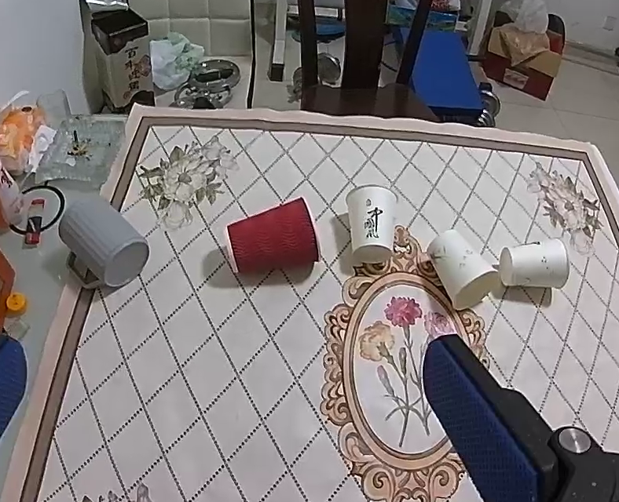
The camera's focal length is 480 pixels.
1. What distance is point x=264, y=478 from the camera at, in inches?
Close to 18.8 in.
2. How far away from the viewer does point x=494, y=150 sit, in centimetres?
About 80.4 cm.
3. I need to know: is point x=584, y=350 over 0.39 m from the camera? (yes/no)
Yes.
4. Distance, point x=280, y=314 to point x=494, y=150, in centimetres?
Estimated: 49.2 cm.
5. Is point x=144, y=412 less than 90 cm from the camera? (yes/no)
Yes.
